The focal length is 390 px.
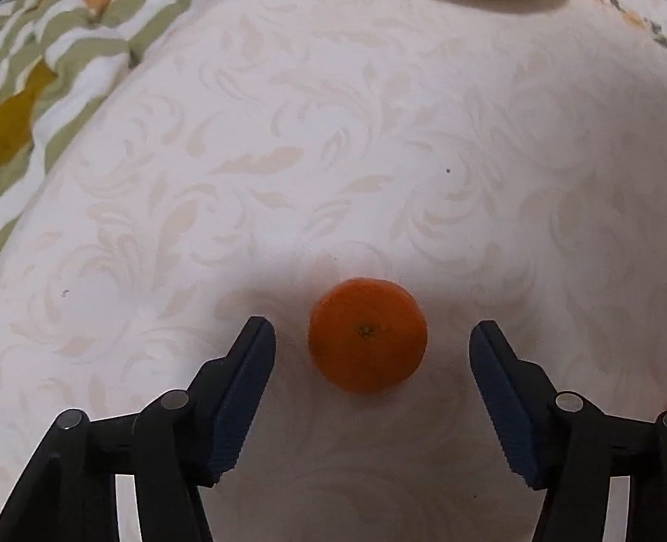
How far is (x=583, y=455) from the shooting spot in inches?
2.20

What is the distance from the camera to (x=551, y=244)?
14.0 cm

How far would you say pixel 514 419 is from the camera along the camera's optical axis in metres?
0.08

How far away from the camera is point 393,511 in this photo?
0.11 m

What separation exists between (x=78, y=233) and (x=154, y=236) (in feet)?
0.14

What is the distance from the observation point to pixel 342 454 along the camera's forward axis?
0.397 feet

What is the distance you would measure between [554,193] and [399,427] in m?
0.12

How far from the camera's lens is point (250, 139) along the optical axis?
0.514 ft

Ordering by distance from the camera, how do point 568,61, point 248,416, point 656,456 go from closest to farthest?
point 656,456
point 248,416
point 568,61

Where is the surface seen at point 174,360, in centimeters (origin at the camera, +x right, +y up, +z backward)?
(-5.8, -3.4, -13.1)

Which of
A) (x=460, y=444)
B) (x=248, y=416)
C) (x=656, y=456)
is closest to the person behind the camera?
(x=656, y=456)

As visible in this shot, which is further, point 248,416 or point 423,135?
point 423,135

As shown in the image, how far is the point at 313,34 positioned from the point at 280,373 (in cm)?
16.6

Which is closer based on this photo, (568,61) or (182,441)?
(182,441)

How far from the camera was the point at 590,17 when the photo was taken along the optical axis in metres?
0.19

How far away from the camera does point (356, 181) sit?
0.491 feet

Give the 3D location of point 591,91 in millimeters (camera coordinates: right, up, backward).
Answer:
(146, 100, -166)

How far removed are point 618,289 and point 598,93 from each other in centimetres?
11.9

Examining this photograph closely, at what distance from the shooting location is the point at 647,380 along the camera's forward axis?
0.12 meters

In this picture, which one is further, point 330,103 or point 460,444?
point 330,103

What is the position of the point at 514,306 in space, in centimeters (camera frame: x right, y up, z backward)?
(6.7, -1.5, -13.4)

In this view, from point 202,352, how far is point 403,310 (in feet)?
0.24
